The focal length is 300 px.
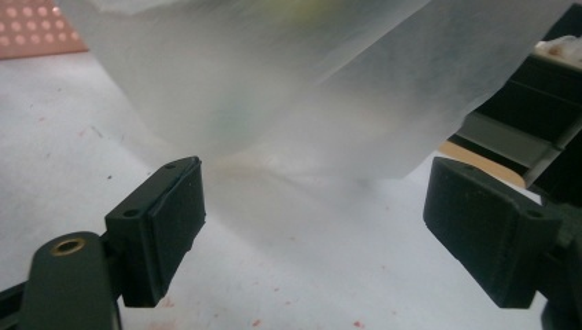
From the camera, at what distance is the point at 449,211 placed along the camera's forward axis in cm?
8.7

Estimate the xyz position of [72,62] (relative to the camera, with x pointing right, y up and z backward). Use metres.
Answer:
(-0.285, 0.133, -0.385)

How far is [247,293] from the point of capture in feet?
0.624

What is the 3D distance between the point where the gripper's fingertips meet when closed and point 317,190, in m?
0.173

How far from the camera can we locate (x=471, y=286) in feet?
0.763

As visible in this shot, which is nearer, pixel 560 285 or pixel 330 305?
pixel 560 285

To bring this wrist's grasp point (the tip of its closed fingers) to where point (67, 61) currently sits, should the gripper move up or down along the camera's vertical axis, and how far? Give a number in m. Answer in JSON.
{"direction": "up", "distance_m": 0.141}

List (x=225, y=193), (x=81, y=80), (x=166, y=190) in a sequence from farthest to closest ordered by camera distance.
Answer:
(x=81, y=80)
(x=225, y=193)
(x=166, y=190)

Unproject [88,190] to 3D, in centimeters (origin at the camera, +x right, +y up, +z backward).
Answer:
(-15.6, -2.0, -22.9)

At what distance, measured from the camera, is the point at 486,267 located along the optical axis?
74 millimetres

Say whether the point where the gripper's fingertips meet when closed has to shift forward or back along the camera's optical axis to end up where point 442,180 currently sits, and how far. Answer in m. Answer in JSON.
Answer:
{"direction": "back", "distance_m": 0.023}

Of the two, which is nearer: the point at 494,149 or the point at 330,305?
the point at 330,305

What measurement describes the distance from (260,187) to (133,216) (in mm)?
204

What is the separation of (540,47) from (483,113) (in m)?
0.462

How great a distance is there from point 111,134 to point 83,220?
10.9 centimetres

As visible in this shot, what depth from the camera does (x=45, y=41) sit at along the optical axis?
37.8 centimetres

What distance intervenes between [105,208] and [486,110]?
1680mm

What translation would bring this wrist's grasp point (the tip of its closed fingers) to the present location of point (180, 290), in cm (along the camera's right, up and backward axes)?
(-7.7, -7.1, -7.0)

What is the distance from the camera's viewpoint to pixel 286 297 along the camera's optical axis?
19.3cm

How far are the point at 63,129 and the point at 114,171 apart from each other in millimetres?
80

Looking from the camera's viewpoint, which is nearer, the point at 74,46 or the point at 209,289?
the point at 209,289

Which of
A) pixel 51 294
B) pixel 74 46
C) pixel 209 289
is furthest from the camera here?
pixel 74 46

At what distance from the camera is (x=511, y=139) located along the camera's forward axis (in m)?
1.449

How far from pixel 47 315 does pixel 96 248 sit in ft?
0.054

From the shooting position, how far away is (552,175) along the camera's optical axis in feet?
5.354

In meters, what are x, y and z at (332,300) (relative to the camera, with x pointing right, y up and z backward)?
(0.028, -0.090, -0.198)

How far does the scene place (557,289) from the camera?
0.061 metres
